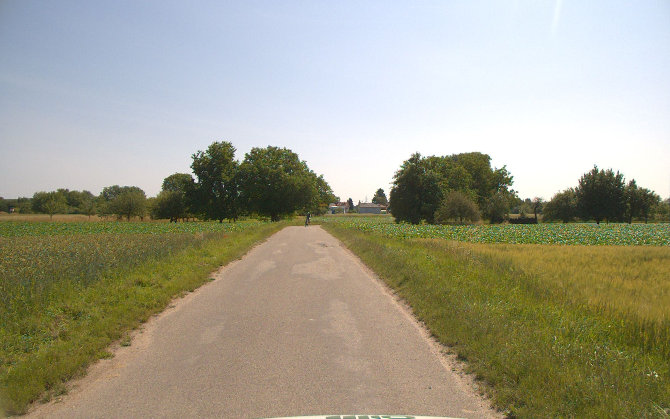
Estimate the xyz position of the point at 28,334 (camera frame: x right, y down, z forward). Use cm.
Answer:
(-379, 148, 683)

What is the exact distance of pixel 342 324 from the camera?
24.8ft

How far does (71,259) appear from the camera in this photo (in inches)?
505

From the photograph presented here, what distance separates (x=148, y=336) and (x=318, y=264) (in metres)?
8.82

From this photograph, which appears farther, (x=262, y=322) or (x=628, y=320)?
(x=262, y=322)

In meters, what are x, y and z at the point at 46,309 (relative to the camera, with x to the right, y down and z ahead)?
(-4.15, 1.39, 7.95)

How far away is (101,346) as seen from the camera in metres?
6.42

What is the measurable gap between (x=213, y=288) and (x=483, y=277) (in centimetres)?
539

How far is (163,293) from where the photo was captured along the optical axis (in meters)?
9.88

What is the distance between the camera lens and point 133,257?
50.2 ft

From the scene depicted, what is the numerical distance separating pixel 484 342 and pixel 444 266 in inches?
216

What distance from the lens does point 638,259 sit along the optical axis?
15.3 m

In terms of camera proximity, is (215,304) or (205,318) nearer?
(205,318)

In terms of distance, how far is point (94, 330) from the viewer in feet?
23.7

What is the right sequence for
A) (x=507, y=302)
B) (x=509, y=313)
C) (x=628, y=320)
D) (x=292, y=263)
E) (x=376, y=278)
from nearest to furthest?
1. (x=628, y=320)
2. (x=509, y=313)
3. (x=507, y=302)
4. (x=376, y=278)
5. (x=292, y=263)

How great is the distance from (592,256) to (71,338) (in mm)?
14334

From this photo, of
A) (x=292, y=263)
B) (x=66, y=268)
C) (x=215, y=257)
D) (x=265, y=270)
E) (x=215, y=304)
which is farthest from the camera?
(x=215, y=257)

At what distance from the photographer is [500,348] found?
18.7 feet

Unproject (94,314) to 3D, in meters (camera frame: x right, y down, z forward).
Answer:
(-3.52, 1.47, 8.04)

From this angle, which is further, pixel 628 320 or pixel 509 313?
pixel 509 313

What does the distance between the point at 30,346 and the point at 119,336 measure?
101cm

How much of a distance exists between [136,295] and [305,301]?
2.82 m

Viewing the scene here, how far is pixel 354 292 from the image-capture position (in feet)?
34.3
